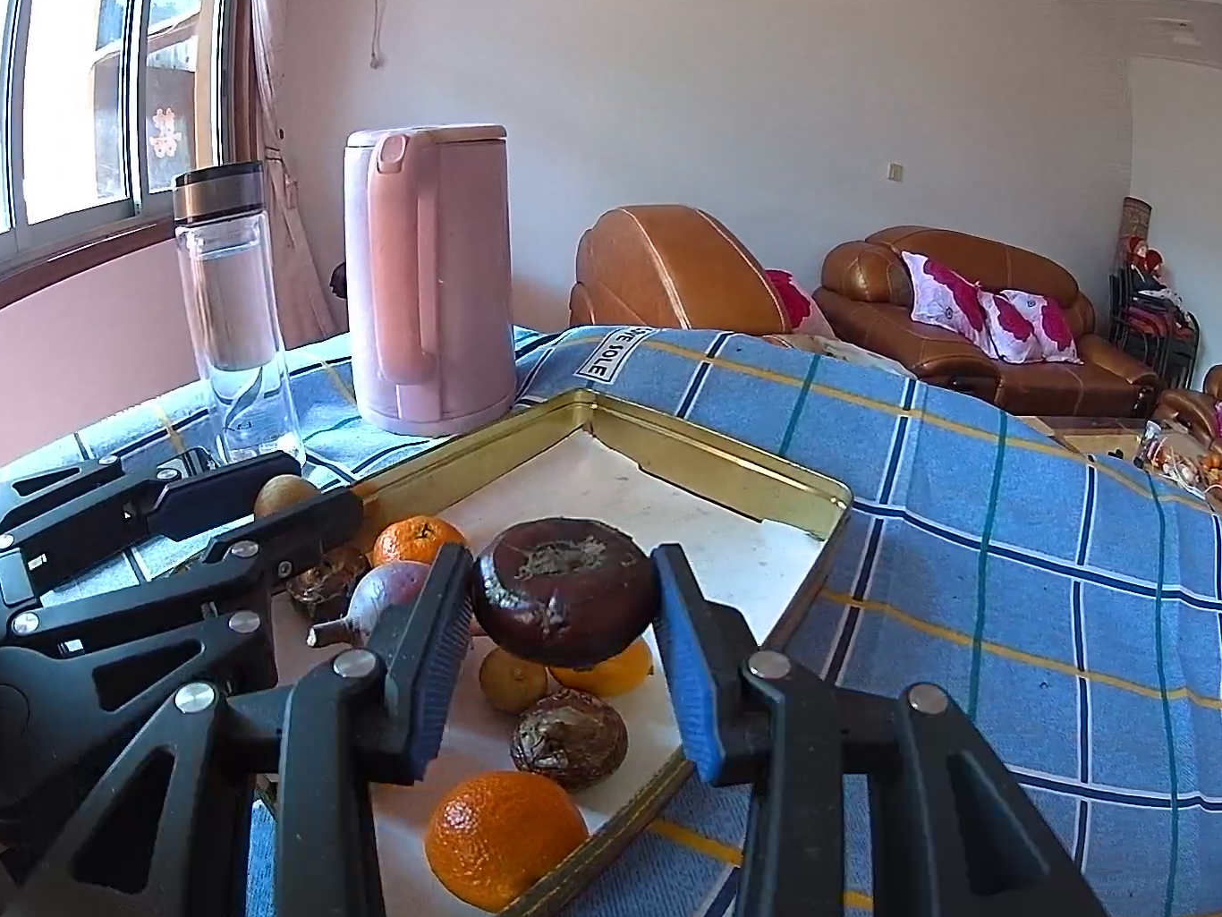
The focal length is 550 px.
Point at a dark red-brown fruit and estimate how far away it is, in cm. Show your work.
Position in the image: (562, 590)
Edge pixels: (472, 592), (657, 592)
Span in the image = 657 - 472 = 185 px
Real span ≈ 3.6 cm
Distance from the camera = focal length * real span / span in the image = 550 * 3.6 / 185 = 10.7 cm
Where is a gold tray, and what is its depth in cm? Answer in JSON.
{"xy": [711, 465], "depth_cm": 31.6}
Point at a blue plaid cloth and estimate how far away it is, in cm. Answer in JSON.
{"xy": [995, 526], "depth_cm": 25.5}
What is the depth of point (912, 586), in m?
0.247
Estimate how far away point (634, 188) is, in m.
2.230
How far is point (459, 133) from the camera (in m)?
0.318
